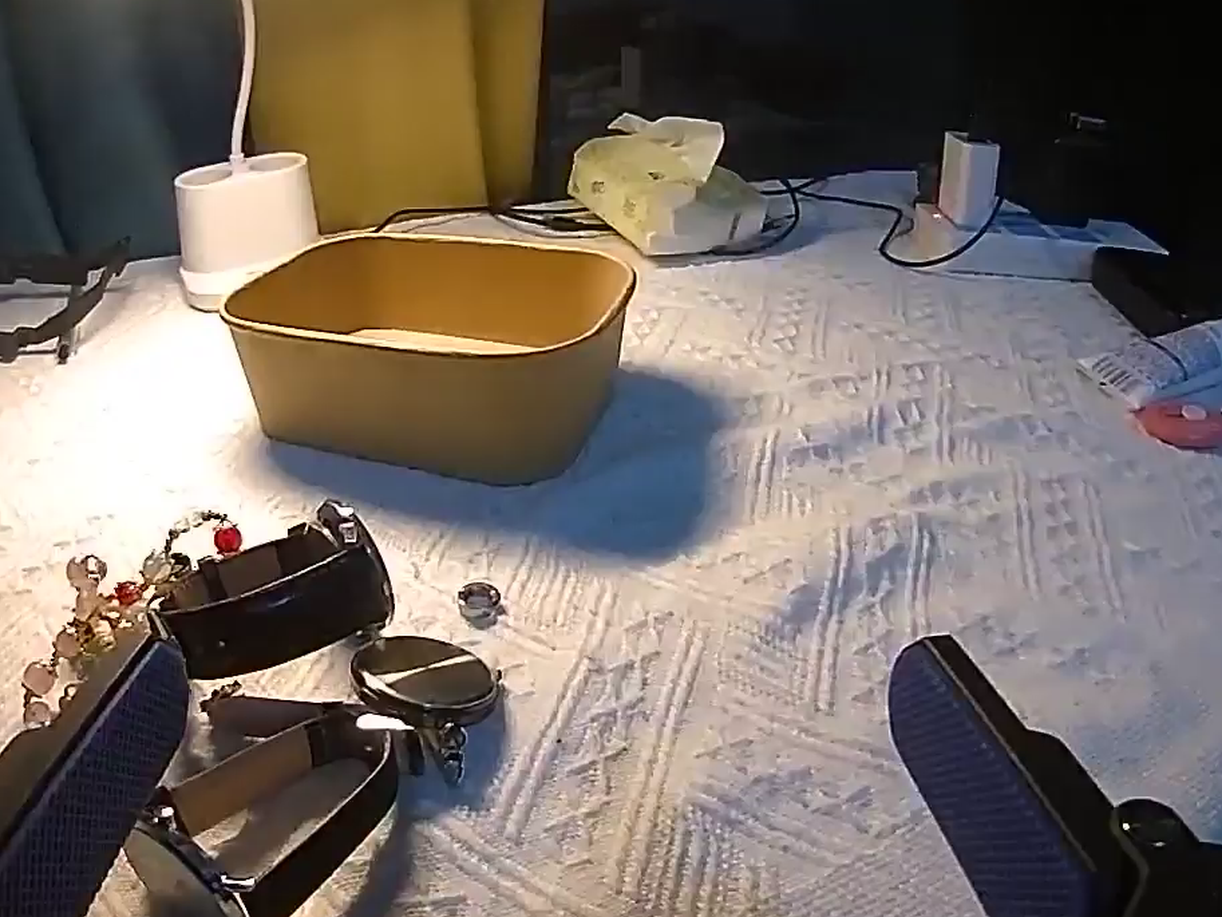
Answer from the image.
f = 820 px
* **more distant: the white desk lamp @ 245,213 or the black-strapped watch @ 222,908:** The white desk lamp
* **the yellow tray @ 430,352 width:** 149 millimetres
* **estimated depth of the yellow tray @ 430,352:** 279 millimetres
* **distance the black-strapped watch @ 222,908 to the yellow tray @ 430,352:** 190 millimetres
